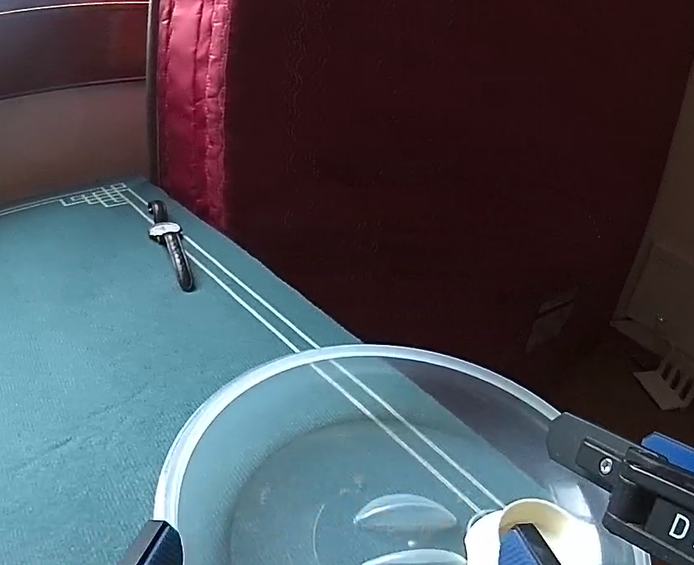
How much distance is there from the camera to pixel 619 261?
1.513 meters

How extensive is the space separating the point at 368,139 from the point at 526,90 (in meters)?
0.342

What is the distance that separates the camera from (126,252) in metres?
0.420

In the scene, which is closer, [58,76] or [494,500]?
[494,500]

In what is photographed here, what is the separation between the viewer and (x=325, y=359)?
0.911ft

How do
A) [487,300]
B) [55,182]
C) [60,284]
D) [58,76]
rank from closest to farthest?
[60,284], [58,76], [55,182], [487,300]

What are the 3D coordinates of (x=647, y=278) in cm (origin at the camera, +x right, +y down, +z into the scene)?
(117.2, -7.1, 175.9)

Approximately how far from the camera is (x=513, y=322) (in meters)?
1.028

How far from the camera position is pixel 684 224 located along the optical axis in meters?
1.594

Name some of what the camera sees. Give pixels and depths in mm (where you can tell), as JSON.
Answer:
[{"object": "wristwatch", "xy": [172, 253], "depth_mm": 400}, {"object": "red curtain", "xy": [420, 79], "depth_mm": 562}, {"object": "clear plastic bowl", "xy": [205, 427]}]

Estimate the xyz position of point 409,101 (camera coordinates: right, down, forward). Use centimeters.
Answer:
(7.1, -21.3, 56.4)

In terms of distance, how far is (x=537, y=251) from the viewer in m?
0.975

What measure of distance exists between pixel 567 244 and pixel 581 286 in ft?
0.847

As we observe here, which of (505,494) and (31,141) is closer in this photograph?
(505,494)

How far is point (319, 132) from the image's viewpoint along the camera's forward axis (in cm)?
50.5

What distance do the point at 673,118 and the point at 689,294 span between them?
26.02 inches

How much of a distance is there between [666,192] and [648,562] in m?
1.851

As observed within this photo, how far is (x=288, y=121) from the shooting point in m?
0.478
